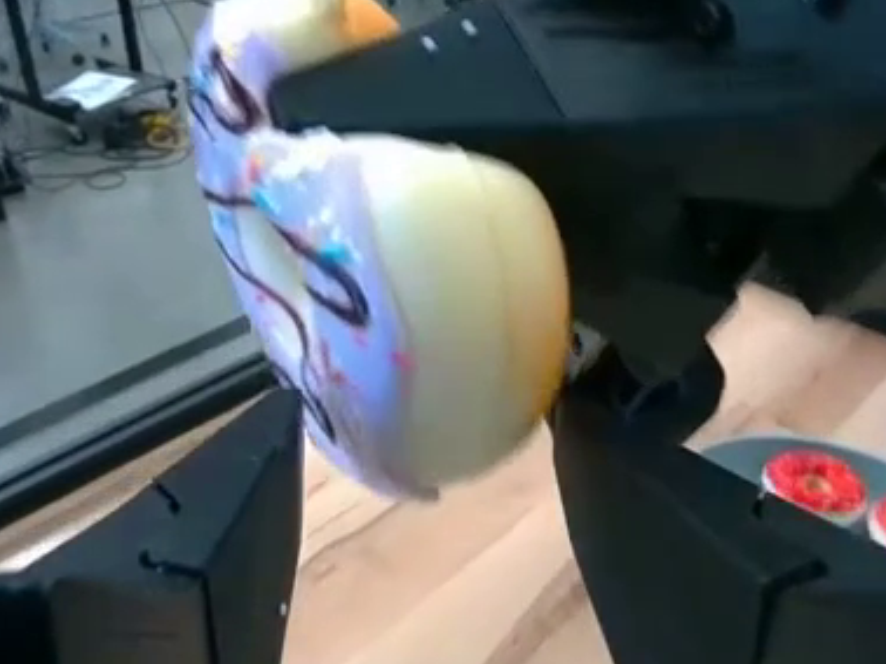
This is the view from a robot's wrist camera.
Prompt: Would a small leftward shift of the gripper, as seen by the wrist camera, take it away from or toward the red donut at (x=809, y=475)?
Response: away from

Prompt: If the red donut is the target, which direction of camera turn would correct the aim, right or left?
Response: right

